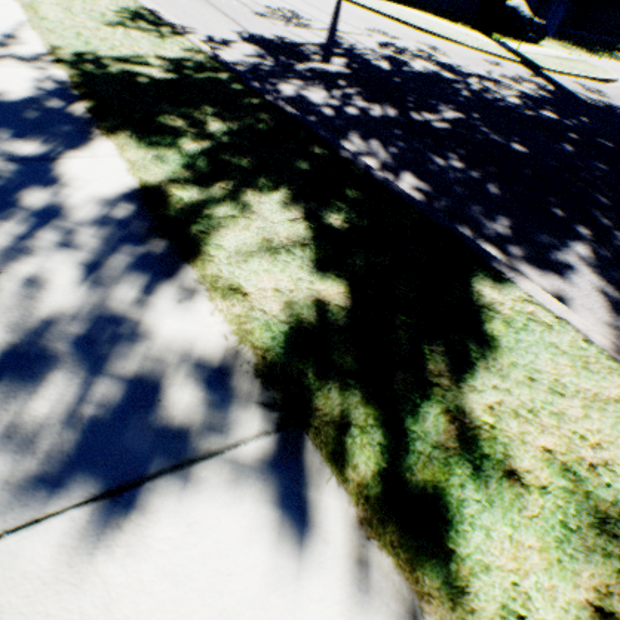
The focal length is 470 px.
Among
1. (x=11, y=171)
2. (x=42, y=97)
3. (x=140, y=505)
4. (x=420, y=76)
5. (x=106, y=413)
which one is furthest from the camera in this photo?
(x=420, y=76)

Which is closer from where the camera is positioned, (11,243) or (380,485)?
(380,485)

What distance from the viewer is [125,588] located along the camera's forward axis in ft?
4.40

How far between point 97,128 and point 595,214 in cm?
469

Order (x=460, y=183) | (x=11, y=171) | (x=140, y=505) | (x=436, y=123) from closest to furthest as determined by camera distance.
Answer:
(x=140, y=505) → (x=11, y=171) → (x=460, y=183) → (x=436, y=123)

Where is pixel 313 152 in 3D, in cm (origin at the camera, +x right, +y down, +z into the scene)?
(2, -138, 399)

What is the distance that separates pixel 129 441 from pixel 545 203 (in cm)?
453

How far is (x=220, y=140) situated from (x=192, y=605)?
320 centimetres

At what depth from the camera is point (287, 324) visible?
2292 millimetres

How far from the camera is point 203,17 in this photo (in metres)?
7.72

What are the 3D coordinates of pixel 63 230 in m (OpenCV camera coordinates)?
(-1.29, -0.42, 2.32)

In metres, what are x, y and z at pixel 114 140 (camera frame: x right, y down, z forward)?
(-1.42, -1.24, 3.18)

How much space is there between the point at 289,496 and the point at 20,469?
0.87 metres

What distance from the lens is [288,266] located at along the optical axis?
8.67 ft

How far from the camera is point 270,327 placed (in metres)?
2.24

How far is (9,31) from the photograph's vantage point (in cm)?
434

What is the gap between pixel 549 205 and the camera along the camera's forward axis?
4801mm

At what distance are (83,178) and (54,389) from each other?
159cm

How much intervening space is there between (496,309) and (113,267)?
2149 millimetres

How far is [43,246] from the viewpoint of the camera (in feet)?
7.17

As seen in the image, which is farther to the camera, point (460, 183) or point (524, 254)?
point (460, 183)

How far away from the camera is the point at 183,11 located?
770cm

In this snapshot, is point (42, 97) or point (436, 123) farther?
point (436, 123)
